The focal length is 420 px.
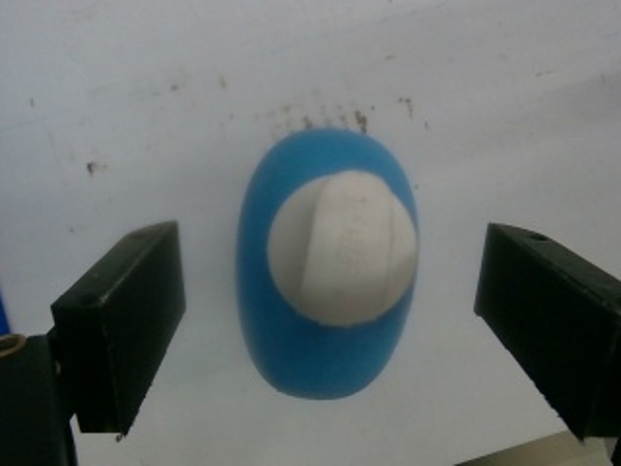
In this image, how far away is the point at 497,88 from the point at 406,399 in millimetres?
217

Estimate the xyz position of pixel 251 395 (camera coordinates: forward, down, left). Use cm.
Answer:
(27.6, 10.7, 3.9)

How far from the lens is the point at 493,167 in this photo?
0.289 metres

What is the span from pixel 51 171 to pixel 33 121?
0.035 meters

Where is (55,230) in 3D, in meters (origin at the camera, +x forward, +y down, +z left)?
(0.266, -0.002, 0.167)

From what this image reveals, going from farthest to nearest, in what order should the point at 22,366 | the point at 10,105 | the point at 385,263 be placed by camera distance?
the point at 10,105 → the point at 385,263 → the point at 22,366

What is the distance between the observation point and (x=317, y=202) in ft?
0.277

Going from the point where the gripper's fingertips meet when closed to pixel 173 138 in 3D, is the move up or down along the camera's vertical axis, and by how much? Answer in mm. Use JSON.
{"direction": "up", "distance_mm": 69}

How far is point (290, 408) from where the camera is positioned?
27.8 cm

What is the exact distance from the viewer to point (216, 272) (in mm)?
274

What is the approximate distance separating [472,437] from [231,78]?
0.948 ft

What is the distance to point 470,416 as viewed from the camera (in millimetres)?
287

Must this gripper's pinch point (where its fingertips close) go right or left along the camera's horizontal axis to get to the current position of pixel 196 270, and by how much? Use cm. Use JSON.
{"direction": "left", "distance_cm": 7.9}

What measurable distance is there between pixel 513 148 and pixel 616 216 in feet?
0.278

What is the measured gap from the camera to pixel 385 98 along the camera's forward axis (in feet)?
0.930

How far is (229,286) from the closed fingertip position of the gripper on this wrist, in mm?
173

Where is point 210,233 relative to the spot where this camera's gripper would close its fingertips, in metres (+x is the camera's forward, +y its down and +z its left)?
(0.160, -0.007, 0.070)

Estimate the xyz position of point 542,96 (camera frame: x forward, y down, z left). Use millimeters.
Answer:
(291, -92, -156)

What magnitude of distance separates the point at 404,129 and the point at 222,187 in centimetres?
12.7

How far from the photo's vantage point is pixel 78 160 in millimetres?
268

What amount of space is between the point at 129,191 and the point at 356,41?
0.590 ft

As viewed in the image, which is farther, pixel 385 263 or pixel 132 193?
pixel 132 193

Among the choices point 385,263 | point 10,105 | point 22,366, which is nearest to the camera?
point 22,366

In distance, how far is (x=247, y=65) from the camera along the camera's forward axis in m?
0.276

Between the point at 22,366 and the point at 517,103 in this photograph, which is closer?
the point at 22,366

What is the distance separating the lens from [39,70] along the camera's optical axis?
266 millimetres

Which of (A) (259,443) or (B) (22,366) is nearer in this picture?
(B) (22,366)
